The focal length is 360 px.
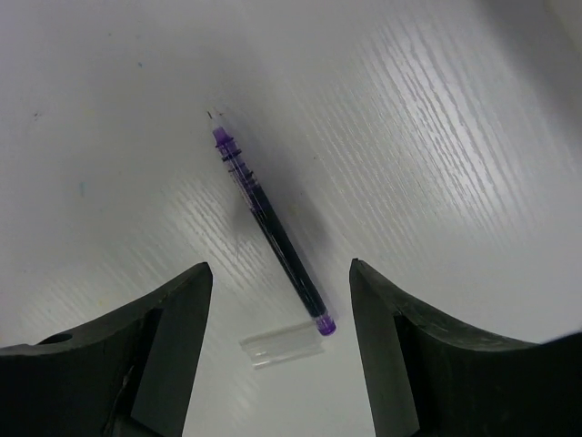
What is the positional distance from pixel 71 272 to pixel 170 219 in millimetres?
64

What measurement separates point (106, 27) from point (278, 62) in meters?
0.07

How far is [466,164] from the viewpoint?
159mm

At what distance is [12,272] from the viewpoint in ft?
0.61

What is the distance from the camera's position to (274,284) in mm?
184

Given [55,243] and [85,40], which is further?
[55,243]

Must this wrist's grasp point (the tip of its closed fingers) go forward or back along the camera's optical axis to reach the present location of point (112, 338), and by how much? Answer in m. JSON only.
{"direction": "back", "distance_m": 0.077}

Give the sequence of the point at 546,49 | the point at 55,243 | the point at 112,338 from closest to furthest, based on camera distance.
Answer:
the point at 112,338, the point at 546,49, the point at 55,243

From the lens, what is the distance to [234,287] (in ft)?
0.61

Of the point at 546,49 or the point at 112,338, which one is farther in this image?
the point at 546,49

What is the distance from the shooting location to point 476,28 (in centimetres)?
13.9

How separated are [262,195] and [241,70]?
5.4 cm

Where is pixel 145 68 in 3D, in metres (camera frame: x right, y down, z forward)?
(-0.062, -0.063, 0.149)

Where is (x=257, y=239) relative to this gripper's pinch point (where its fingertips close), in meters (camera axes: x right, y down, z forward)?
(-0.012, -0.010, 0.026)

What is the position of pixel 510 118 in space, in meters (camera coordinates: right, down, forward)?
(0.093, -0.043, 0.151)

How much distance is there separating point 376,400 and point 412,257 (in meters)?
0.09

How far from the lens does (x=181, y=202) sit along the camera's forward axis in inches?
6.67

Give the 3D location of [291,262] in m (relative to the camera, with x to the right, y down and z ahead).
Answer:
(-0.001, 0.020, 0.175)

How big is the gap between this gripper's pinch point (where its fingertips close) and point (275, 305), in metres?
0.05

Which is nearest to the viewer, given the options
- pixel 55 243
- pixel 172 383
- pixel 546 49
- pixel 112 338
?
pixel 112 338

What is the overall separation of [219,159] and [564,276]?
177 mm

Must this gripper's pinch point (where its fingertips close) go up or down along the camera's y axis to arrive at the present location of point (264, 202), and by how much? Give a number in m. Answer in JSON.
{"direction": "up", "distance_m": 0.028}

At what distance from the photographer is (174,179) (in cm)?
16.5

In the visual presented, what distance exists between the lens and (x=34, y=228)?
177mm

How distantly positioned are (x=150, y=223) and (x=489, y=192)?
16.0 cm

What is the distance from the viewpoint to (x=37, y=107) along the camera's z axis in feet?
0.51

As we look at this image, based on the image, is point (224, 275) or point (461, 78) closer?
point (461, 78)
